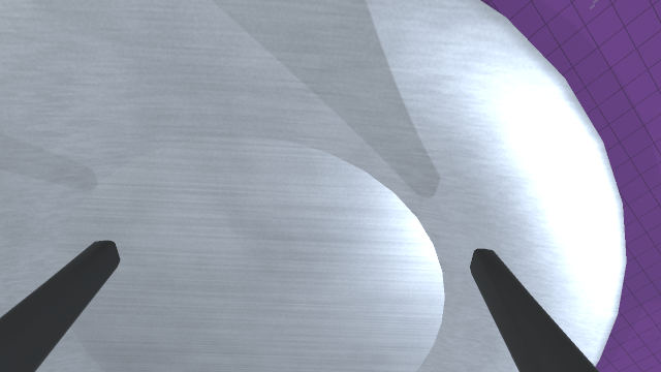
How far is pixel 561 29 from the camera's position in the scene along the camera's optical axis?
109mm

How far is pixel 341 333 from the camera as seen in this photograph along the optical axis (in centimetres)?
15.6

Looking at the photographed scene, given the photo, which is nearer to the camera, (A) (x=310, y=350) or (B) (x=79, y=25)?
(B) (x=79, y=25)

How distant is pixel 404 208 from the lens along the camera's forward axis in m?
0.13

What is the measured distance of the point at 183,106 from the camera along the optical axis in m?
0.11

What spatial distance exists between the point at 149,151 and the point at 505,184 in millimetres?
115

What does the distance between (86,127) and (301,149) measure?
2.57 inches

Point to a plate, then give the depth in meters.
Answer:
(297, 183), 0.126 meters

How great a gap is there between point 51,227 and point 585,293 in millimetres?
190

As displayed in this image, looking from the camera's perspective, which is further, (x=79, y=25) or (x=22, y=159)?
(x=22, y=159)

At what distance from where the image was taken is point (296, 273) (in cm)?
14.2

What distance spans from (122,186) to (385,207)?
0.298 ft

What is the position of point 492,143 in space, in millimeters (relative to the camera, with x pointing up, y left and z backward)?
(13, -48, -109)

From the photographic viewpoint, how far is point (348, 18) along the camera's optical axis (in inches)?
3.65

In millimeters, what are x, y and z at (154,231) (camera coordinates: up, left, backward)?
(-17, 64, -133)

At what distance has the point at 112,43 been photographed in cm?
9.7

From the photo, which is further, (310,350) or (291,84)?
(310,350)

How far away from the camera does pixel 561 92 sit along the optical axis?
0.10 metres
